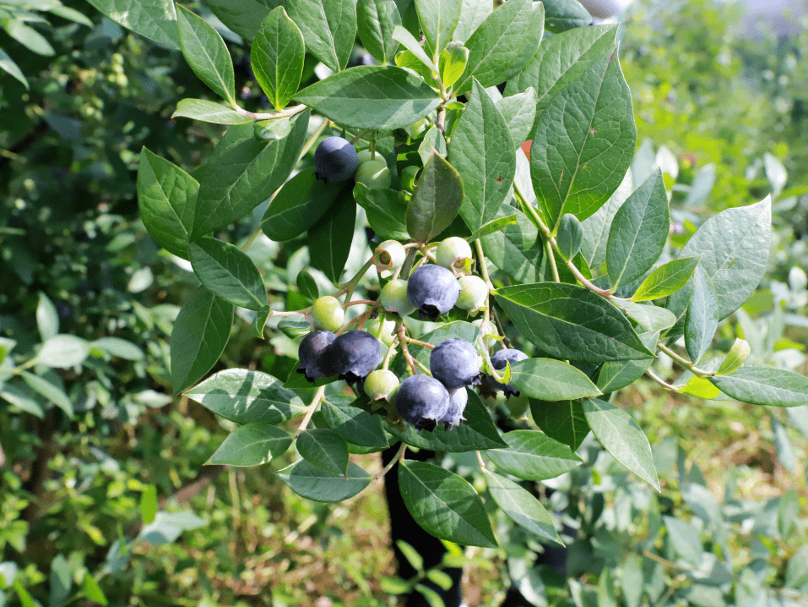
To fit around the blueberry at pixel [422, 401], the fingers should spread 0.014 m.
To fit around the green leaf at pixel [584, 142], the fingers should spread 0.028 m.
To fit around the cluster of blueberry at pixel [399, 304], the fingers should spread 0.055 m.
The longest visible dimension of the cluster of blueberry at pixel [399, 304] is 0.085 m.
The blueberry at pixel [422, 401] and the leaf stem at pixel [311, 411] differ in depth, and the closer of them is the blueberry.
